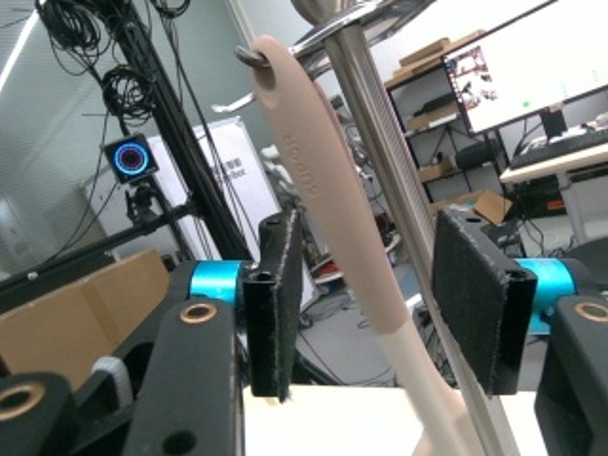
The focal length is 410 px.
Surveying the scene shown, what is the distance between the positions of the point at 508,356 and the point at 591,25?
1701mm

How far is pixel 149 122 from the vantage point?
1.615 metres

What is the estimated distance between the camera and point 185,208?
4.821 feet

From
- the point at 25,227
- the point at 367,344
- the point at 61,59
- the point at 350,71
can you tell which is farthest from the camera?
the point at 25,227

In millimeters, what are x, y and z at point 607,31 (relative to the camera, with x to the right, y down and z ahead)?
(1004, -652, 1301)

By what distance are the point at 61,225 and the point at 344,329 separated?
72.32 inches

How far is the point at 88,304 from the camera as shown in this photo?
1.831 m

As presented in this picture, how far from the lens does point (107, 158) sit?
4.103 feet

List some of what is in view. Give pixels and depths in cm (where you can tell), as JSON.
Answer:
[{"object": "pole", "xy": [380, 143], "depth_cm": 18.2}, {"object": "hanging beige handle", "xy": [314, 162]}]

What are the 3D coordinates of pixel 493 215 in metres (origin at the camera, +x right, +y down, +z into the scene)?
(1.155, -0.075, 2.454)

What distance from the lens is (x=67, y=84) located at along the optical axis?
275.6cm

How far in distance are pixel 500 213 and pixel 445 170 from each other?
574 millimetres

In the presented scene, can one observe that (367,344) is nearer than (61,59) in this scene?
No

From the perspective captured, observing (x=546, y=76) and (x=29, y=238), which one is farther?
(x=29, y=238)

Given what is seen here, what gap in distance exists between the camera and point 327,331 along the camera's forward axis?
2415 mm

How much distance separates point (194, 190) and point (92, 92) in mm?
1873

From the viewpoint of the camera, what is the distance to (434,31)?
2.746 metres

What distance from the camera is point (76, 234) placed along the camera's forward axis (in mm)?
2628
